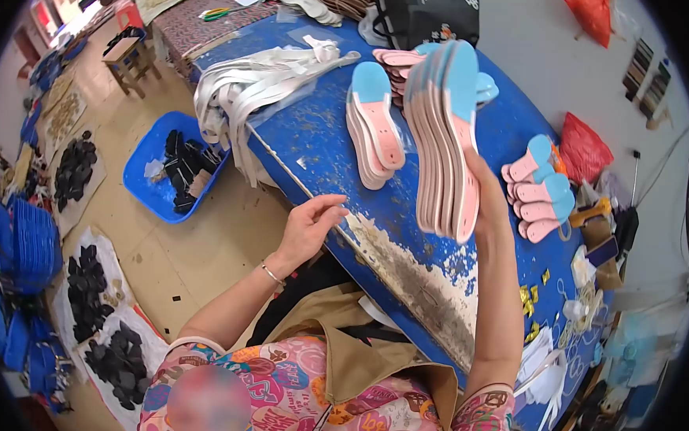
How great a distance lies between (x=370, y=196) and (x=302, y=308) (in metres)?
0.291

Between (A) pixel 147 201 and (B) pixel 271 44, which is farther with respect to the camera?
(A) pixel 147 201

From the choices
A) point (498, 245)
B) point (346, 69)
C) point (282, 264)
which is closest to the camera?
point (498, 245)

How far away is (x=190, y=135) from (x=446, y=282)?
1.413 metres

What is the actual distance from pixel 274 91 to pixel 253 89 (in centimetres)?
5.2

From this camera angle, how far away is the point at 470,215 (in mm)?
269

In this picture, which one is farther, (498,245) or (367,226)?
(367,226)

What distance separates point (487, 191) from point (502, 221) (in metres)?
0.046

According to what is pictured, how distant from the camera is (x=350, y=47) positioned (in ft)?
1.929

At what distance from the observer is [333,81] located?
0.555 metres

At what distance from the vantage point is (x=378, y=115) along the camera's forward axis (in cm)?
43.9

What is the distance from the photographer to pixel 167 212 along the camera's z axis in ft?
3.143

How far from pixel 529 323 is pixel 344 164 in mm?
637

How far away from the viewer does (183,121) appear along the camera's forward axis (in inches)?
43.16

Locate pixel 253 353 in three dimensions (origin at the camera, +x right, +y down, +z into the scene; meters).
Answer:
(-0.100, 0.153, 0.222)

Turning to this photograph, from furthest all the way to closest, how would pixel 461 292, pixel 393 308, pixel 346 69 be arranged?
pixel 346 69
pixel 393 308
pixel 461 292

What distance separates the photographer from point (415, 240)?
470 mm

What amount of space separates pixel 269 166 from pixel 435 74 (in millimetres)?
438

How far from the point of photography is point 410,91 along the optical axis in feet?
0.911

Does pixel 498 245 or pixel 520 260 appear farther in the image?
pixel 520 260

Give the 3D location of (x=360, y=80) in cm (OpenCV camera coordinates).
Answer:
(3.4, -27.1, 43.0)

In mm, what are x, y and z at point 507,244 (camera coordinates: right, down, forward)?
(211, 38, 259)

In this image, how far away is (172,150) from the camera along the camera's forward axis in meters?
1.041
